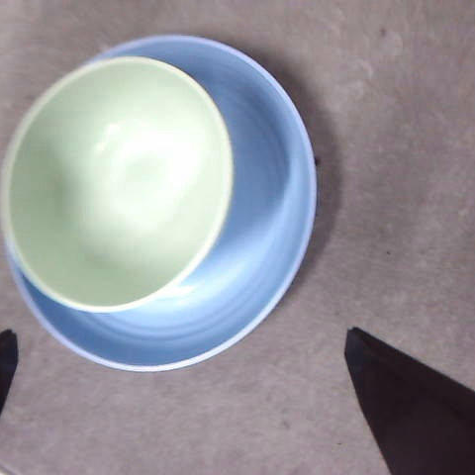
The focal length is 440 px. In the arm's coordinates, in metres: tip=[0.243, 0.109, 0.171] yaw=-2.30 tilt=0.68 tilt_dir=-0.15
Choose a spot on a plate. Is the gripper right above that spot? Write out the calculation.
Plate: at (203, 316)
Where the gripper would land: (285, 331)
Gap right in the image ≈ -0.046 m
Gap up in the image ≈ 0.008 m
Image right, in the arm's axes = (cos(yaw), sin(yaw)) = (cos(-2.30), sin(-2.30)) = (-0.666, -0.746)
Image up, in the arm's axes = (-sin(yaw), cos(yaw)) = (0.746, -0.666)
Move = gap right × image right + gap up × image up = -0.046 × (-0.666, -0.746) + 0.008 × (0.746, -0.666) = (0.037, 0.029) m
Target = tip + move = (0.243, 0.109) + (0.037, 0.029) = (0.280, 0.138) m
Distance to move = √(0.037² + 0.029²) = 0.047 m
Lined up (within 0.02 m)? 0.047 ≥ 0.02, so no
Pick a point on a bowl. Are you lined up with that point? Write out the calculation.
Bowl: at (115, 195)
Where the gripper would land: (285, 331)
Gap right in the image ≈ -0.108 m
Gap up in the image ≈ 0.088 m
Image right, in the arm's axes = (cos(yaw), sin(yaw)) = (cos(-2.30), sin(-2.30)) = (-0.666, -0.746)
Image up, in the arm's axes = (-sin(yaw), cos(yaw)) = (0.746, -0.666)
Move = gap right × image right + gap up × image up = -0.108 × (-0.666, -0.746) + 0.088 × (0.746, -0.666) = (0.138, 0.022) m
Target = tip + move = (0.243, 0.109) + (0.138, 0.022) = (0.381, 0.131) m
Distance to move = √(0.138² + 0.022²) = 0.140 m
Lined up (within 0.02 m)? 0.140 ≥ 0.02, so no
